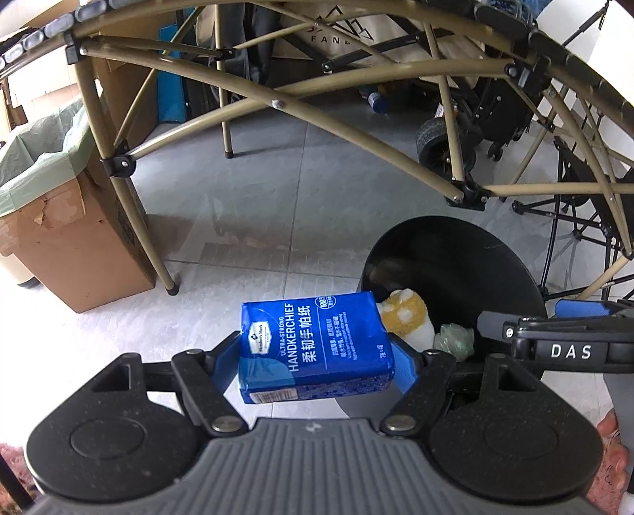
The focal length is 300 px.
Depth reading at pixel column 334, row 20?
Answer: Roughly 0.433 metres
Depth estimate for pixel column 123, row 252, please.
Answer: Roughly 0.415 metres
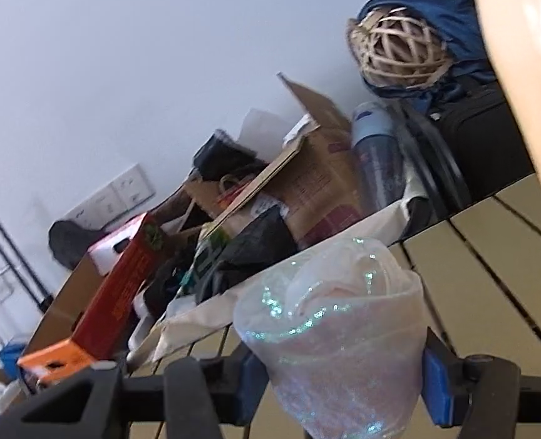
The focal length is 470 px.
Depth reading at pixel column 0, row 144?
Answer: Roughly 1.152 metres
Depth estimate for pixel column 233, row 126, please.
Answer: Roughly 1.078 metres
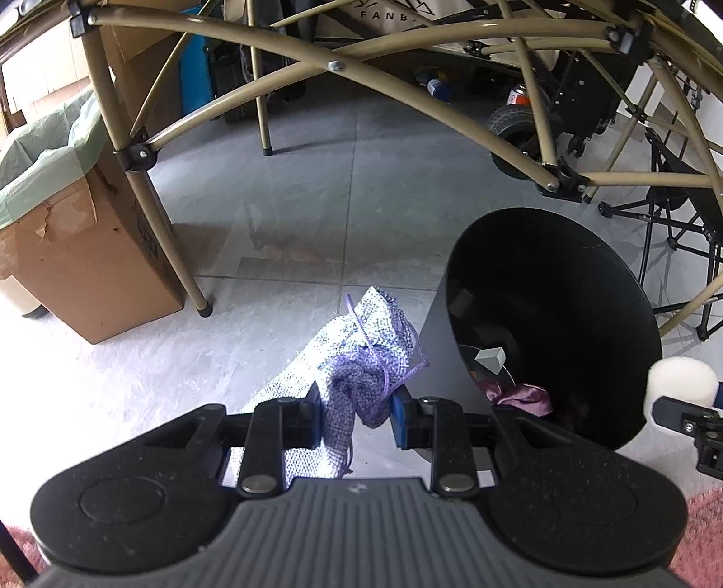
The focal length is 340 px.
Depth reading at pixel column 218, row 62?
Answer: Roughly 0.636 metres
Depth estimate for pixel column 609, row 236, please.
Answer: Roughly 0.664 metres
